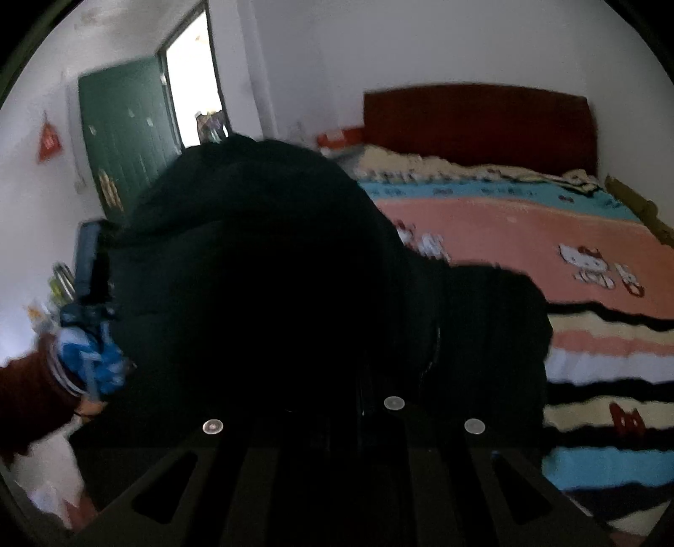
Hey, which is nearer the camera, pixel x=358, y=108 or pixel x=504, y=162?
=> pixel x=504, y=162
i need the depth for pixel x=266, y=74
Answer in cm. Just the number.
=> 102
Point to the headboard, then give the depth in cm.
=> x=480, y=126, 108 centimetres
